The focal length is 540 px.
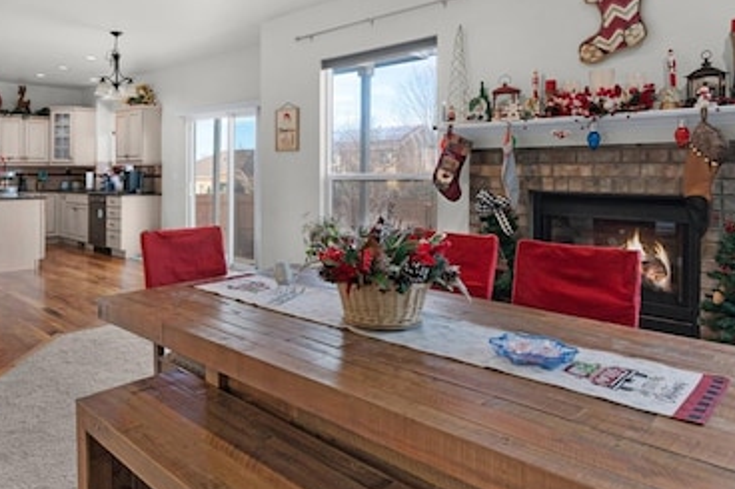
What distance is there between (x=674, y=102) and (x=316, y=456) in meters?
2.59

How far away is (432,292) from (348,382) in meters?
1.16

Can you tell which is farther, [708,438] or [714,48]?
[714,48]

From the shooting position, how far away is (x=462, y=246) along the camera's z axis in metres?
2.66

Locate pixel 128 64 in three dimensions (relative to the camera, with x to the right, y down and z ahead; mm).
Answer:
(-3362, -2520, 7001)

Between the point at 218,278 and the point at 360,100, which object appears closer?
the point at 218,278

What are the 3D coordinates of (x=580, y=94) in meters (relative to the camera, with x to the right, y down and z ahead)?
(1.20, -0.89, 3.27)

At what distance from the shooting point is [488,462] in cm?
109

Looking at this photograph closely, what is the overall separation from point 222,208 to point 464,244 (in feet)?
15.5

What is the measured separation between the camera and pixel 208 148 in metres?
6.89

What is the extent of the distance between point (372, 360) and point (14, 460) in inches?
71.9

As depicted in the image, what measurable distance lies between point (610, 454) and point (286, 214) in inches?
168

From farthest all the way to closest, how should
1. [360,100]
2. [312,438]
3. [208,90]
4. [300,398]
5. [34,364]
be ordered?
[208,90]
[360,100]
[34,364]
[312,438]
[300,398]

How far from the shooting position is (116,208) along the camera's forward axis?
7267mm

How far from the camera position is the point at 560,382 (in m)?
1.42

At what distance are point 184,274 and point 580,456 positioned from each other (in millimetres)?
2038

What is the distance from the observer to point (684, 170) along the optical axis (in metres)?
3.08

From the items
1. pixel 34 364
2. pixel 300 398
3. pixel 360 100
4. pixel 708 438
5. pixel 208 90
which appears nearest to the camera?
pixel 708 438

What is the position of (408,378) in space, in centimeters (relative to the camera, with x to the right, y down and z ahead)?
(9, 32, 141)

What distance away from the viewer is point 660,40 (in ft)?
10.4

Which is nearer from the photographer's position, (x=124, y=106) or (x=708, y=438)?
(x=708, y=438)

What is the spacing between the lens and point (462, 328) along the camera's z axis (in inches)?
73.0

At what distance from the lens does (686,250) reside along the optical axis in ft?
10.7
